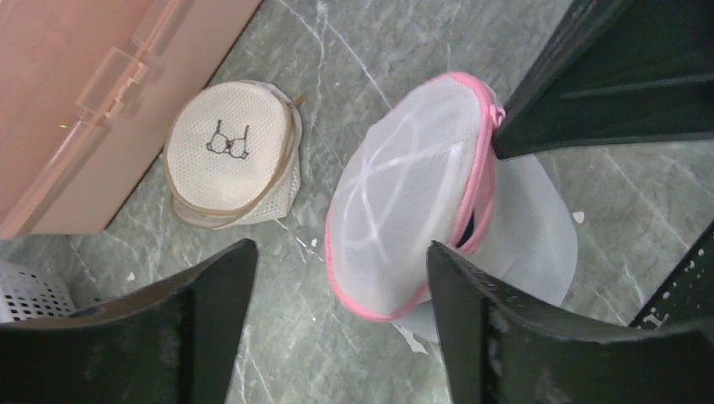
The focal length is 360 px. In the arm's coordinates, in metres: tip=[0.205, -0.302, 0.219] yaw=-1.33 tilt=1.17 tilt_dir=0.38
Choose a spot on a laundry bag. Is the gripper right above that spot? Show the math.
Laundry bag: pixel (231, 164)
Spot straight below the gripper: (372, 258)
Gap right in the picture ≈ -0.203 m
Gap up in the picture ≈ 0.126 m
Picture right, in the arm's axes = (cos(yaw), sin(yaw)) = (cos(-1.33), sin(-1.33)) = (0.238, -0.971)
Picture up, in the arm's axes = (-sin(yaw), cos(yaw)) = (0.971, 0.238)
Move = gap right · picture right + gap up · picture up = -0.203 · (0.238, -0.971) + 0.126 · (0.971, 0.238) = (0.074, 0.227) m
New position = tip + move = (0.205, -0.302) + (0.074, 0.227) = (0.279, -0.075) m
Length of the move = √(0.074² + 0.227²) = 0.239 m
Lined up (within 0.02 m)? 0.239 ≥ 0.02, so no
